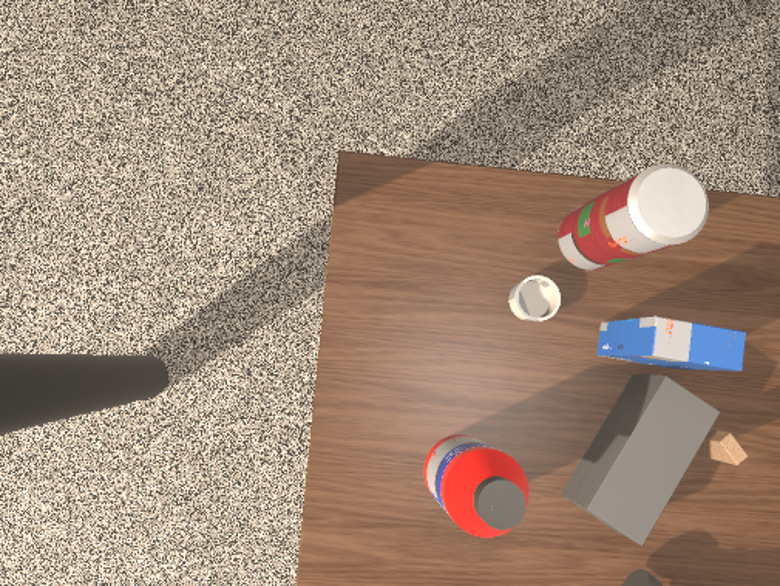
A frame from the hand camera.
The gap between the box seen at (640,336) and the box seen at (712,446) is 1.8 in.
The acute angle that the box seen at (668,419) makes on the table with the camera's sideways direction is 57 degrees.
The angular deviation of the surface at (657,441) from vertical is 90 degrees.
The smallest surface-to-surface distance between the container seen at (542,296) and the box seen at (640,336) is 1.7 in.
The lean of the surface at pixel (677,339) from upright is 90 degrees.
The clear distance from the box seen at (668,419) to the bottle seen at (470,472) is 2.1 in.
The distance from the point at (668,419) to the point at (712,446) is 1.9 in.
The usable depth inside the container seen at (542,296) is 0.7 in.
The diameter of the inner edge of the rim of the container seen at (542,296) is 1.2 in.
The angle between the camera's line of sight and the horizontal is 82 degrees.
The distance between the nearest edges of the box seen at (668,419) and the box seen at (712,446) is 0.4 in.
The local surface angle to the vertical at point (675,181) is 90 degrees.
